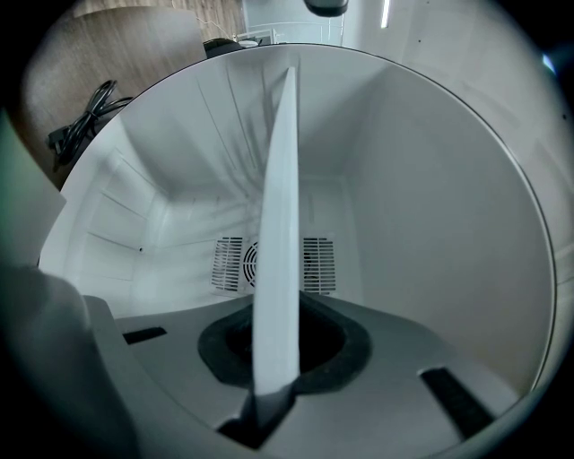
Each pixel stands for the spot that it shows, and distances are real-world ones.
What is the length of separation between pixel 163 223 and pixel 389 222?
398mm

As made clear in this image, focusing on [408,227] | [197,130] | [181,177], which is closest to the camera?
[408,227]

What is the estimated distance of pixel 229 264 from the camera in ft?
0.66

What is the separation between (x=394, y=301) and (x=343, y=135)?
0.24 m

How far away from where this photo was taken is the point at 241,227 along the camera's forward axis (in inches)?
8.64

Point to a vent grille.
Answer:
(229, 265)

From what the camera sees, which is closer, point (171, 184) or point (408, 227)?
point (408, 227)

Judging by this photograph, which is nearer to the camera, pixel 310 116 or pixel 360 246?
pixel 310 116

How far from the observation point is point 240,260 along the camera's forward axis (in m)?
0.20

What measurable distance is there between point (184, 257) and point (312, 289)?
226 mm

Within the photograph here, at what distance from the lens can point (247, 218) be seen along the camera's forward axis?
224 mm

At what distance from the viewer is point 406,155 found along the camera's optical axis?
11.7 cm

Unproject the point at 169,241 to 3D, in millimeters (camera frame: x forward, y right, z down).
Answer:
(213, -235, 25)

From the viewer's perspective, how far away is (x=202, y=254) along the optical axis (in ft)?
0.68

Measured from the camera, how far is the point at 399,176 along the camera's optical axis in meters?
0.13

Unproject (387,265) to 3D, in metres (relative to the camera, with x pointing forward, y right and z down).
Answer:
(0.147, 0.125, 0.047)

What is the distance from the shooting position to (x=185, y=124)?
0.14 meters

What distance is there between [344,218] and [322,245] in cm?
6.3
